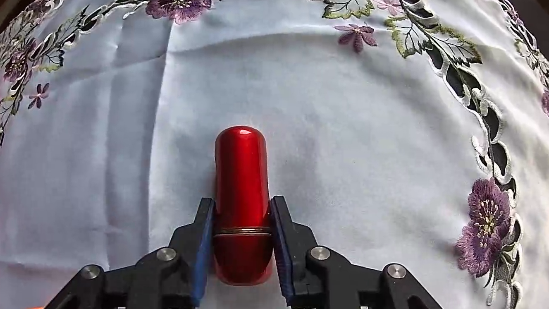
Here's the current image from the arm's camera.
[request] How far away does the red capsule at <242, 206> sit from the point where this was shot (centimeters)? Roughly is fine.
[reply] 10 cm.
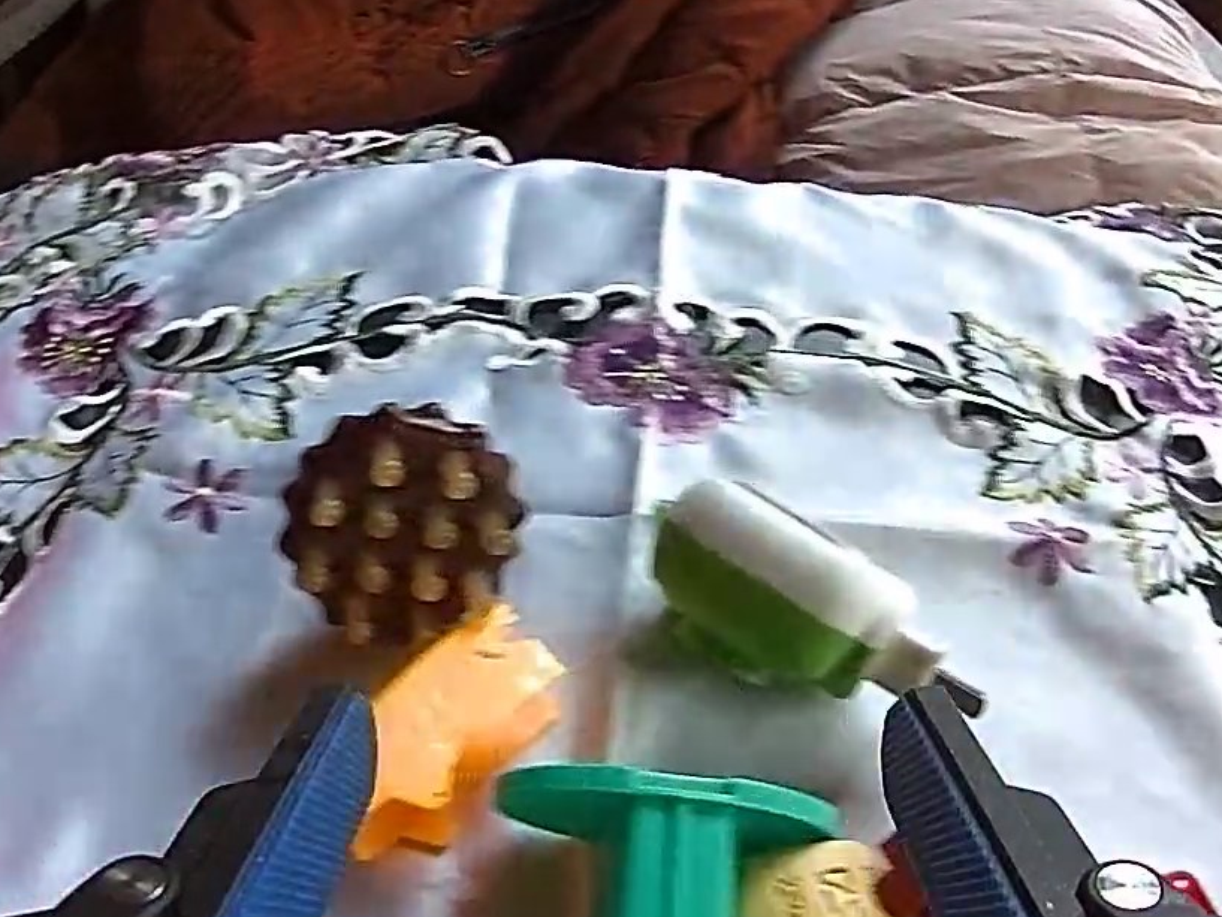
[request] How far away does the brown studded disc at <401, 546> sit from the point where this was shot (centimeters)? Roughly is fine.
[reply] 22 cm.
